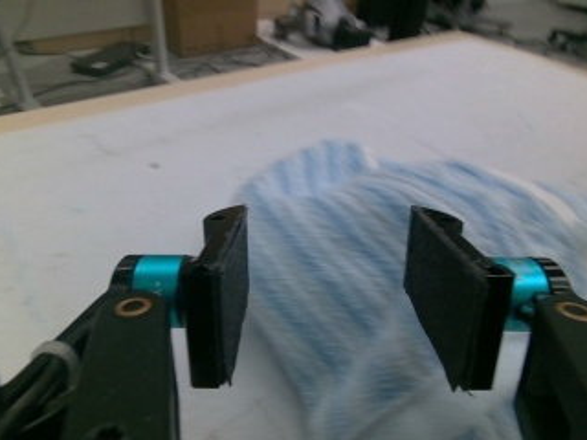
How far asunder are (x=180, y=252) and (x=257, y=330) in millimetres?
63

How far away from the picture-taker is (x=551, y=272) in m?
0.079

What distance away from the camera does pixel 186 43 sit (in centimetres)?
213.8

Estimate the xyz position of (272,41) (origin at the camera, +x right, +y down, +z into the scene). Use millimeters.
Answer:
(-127, -1072, 2380)

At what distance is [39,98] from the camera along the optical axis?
1.669 m

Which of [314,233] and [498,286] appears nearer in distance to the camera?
[498,286]

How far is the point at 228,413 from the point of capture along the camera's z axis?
14.5 cm

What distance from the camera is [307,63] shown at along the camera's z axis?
1.447 ft

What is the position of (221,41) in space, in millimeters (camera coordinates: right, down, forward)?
(-413, -1018, 2257)

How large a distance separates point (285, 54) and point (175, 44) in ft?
1.993

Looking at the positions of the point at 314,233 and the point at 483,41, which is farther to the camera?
the point at 483,41

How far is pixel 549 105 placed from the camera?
1.320ft

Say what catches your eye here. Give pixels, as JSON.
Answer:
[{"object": "towel", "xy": [378, 275]}]

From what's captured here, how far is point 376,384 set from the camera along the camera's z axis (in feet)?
0.450

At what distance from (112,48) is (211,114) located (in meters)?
2.137

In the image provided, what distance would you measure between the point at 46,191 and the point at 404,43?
18.70 inches

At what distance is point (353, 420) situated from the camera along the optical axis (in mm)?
125

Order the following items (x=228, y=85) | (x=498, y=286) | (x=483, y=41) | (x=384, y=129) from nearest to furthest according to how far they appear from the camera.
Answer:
1. (x=498, y=286)
2. (x=384, y=129)
3. (x=228, y=85)
4. (x=483, y=41)
